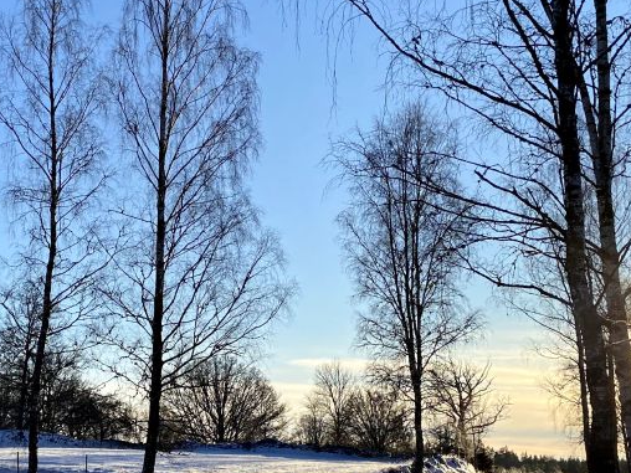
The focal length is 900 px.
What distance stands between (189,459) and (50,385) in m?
11.6

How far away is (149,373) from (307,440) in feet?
166

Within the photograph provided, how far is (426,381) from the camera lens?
33.8 meters

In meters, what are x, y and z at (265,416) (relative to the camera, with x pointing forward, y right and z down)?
(69.38, -3.99, 14.11)

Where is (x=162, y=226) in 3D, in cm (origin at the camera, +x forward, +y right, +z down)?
(2131, -368, -21)

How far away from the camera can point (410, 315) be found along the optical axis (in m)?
31.4

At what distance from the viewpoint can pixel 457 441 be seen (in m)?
46.6

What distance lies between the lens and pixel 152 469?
21025 mm

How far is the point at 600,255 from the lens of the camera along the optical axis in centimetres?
993

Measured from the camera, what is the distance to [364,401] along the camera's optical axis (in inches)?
2528

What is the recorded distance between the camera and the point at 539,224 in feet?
29.7

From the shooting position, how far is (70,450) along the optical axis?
36270 millimetres

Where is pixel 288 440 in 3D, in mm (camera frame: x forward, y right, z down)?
(68970, -2142, 15849)

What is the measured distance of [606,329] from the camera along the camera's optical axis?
9.91 metres
